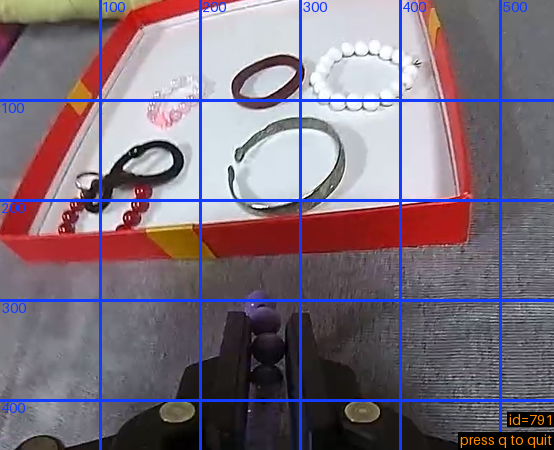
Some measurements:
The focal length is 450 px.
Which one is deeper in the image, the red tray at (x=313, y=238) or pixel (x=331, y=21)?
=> pixel (x=331, y=21)
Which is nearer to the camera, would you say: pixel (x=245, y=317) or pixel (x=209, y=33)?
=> pixel (x=245, y=317)
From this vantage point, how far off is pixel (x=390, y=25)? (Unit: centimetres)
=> 28.7
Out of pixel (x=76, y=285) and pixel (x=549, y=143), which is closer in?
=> pixel (x=549, y=143)
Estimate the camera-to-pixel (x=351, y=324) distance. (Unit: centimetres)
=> 17.5
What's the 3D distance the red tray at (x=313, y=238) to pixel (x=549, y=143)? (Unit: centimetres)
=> 13.4
